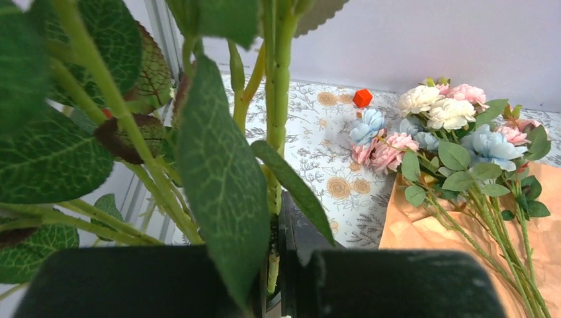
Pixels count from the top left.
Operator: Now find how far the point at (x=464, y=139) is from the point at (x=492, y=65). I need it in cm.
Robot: Just about 23.6 cm.
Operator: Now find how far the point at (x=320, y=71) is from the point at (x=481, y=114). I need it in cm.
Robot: Just about 30.9 cm.
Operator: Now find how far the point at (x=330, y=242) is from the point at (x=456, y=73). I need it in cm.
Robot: Just about 64.4 cm.
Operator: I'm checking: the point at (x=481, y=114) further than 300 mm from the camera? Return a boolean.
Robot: True
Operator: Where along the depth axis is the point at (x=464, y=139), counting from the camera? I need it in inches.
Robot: 17.6 in.
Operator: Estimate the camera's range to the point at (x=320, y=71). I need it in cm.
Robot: 59.3 cm from the camera.
